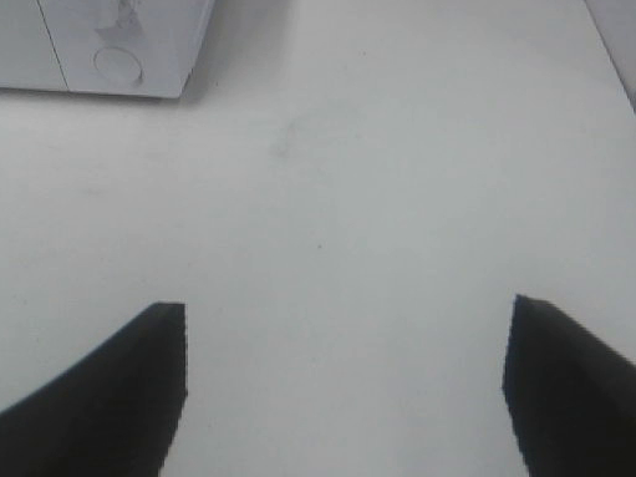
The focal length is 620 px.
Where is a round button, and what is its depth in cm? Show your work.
Pixel: (118, 65)
Edge pixels: (96, 66), (141, 66)
Apparent size = 141 − 96 = 45 px
True size ≈ 3.6 cm
Distance = focal length × true size / apparent size = 620 × 3.6 / 45 = 49.6 cm
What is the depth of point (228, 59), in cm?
59.0
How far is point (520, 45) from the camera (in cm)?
63.9
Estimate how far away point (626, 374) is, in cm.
8.9
